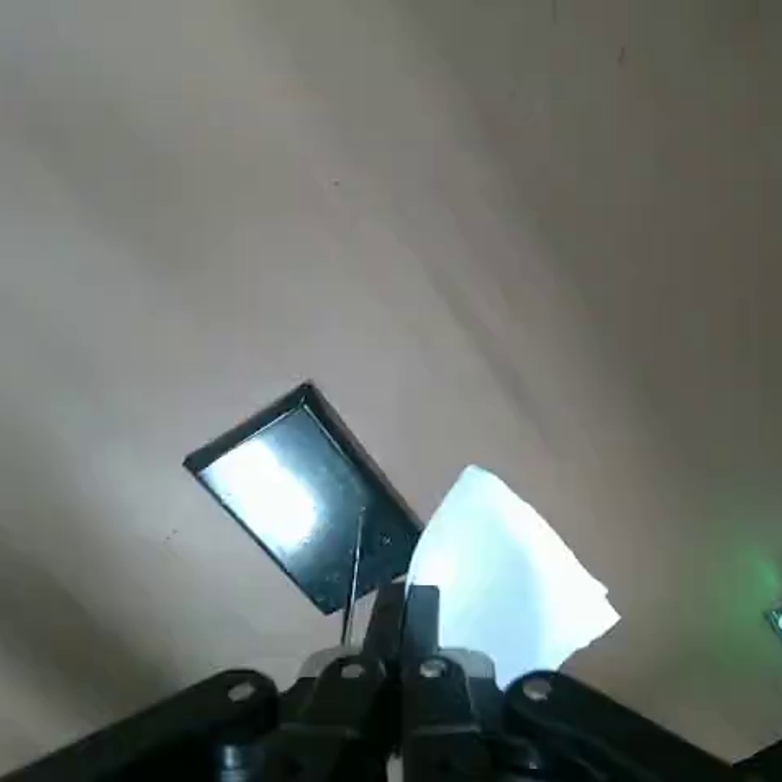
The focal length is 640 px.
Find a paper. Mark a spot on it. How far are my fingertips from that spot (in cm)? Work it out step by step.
Where the fingertips would meet: at (411, 613), depth ≈ 15.6 cm
Paper: at (522, 602), depth ≈ 17.3 cm
Ahead = object depth - fingertip depth = 17.3 - 15.6 = 1.7 cm
Right of the fingertips ≈ 2.9 cm
Down from the fingertips ≈ 0.3 cm
Total distance = √(ahead² + right² + down²) = √(1.7² + 2.9² + 0.3²) = 3.4 cm
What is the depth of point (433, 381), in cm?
53.9
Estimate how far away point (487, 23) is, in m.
0.436
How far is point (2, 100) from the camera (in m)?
0.432
